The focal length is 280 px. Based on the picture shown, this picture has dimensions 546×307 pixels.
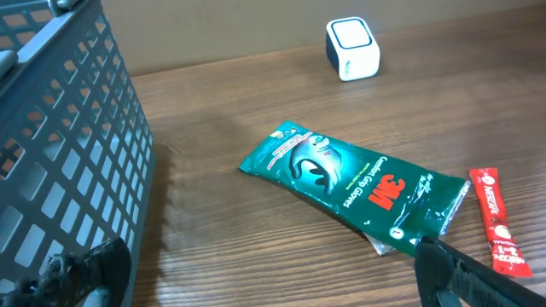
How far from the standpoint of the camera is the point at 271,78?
2.065ft

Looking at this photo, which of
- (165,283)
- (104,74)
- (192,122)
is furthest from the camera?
(192,122)

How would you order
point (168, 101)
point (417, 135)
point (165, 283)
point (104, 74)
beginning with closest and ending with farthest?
point (104, 74)
point (165, 283)
point (417, 135)
point (168, 101)

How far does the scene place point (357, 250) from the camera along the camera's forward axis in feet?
1.130

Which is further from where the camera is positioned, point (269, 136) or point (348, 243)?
point (269, 136)

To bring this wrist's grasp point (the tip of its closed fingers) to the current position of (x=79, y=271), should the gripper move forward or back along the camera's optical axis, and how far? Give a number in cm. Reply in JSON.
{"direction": "back", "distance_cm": 2.5}

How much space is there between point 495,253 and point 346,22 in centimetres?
49.9

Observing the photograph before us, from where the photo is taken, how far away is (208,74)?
663 mm

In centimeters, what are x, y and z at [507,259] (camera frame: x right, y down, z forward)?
(26.4, 12.0, 31.1)

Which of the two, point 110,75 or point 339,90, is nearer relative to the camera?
point 110,75

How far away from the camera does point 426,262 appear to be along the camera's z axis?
0.281 ft

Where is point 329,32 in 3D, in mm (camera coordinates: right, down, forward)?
(117, -260, 589)

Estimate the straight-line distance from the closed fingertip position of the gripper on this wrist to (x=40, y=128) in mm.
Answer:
208

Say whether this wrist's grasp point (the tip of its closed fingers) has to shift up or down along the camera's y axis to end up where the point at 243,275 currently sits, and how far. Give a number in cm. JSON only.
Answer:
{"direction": "down", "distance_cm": 11.3}

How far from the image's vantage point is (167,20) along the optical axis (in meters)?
0.623

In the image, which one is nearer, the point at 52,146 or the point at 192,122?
the point at 52,146

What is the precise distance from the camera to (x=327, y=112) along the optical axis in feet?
1.740

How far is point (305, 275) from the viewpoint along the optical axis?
1.082 feet

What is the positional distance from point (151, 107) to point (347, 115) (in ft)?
1.348

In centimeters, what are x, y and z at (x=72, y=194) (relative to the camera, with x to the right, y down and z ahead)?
(-16.9, 3.4, 22.9)

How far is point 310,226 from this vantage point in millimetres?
372

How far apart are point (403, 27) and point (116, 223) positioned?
0.797 metres

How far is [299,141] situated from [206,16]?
39.8 cm

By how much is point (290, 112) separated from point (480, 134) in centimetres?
32.7

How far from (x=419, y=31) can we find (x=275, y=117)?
48.7 cm

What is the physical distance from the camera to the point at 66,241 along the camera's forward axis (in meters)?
0.214

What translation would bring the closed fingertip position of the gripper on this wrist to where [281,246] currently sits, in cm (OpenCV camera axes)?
(0.9, 8.5, 26.2)
